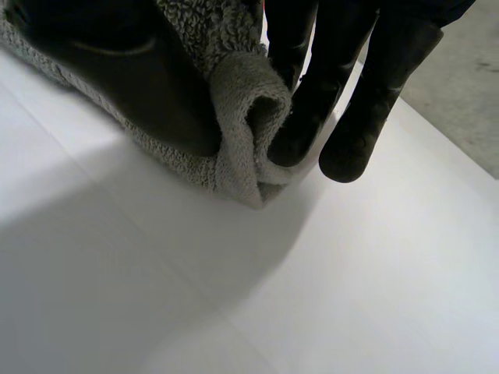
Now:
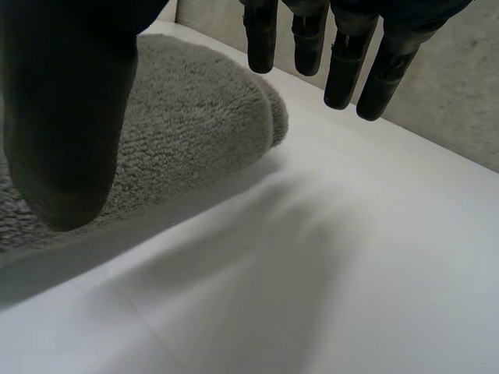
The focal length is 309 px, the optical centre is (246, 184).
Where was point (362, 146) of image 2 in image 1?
out of view
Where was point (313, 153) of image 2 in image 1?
out of view
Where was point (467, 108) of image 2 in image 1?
out of view
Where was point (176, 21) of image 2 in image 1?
out of view
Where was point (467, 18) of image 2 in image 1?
out of view
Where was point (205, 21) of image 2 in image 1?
out of view
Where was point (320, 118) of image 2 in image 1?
out of view
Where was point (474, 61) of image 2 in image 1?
out of view
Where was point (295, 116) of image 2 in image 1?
out of view
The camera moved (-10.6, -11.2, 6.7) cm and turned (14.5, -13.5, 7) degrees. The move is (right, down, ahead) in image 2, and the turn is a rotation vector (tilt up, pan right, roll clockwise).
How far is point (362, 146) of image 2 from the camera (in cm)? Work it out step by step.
Match in image 1: out of view, so can't triangulate
Estimated depth ≈ 43.0 cm
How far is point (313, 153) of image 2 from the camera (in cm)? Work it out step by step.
Match in image 1: out of view, so can't triangulate
Estimated depth ≈ 38.0 cm
